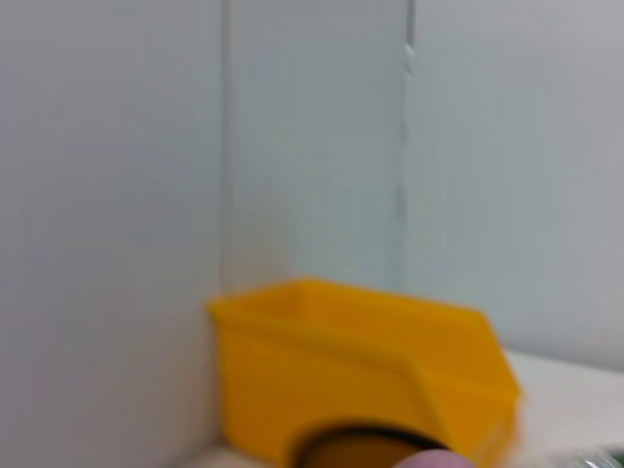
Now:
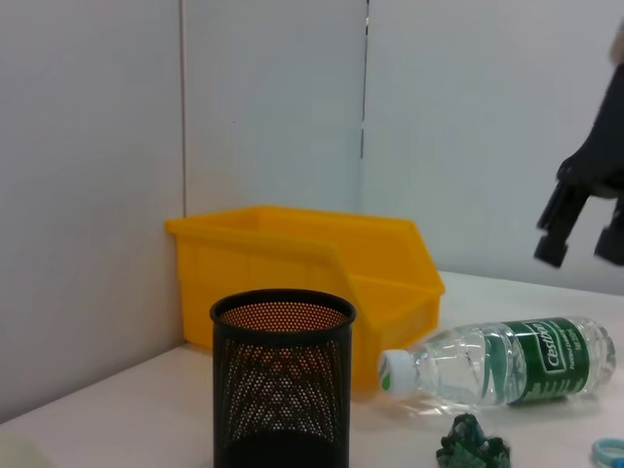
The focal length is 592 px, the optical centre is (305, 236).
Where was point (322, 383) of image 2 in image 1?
out of view
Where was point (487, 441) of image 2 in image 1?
out of view
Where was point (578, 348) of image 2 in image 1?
out of view
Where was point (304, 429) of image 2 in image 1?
out of view
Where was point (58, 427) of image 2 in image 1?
out of view
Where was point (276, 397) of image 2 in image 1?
out of view
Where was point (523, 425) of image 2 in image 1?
out of view
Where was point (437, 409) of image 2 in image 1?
out of view
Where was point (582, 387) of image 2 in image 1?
out of view
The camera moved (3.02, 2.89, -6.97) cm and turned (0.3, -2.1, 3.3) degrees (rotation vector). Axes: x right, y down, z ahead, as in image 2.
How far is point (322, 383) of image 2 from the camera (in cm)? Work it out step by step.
Same point in image 1: out of view, so can't triangulate
Depth ≈ 31.7 cm
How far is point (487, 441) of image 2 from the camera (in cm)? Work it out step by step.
Same point in image 1: out of view, so can't triangulate
Depth ≈ 34.6 cm
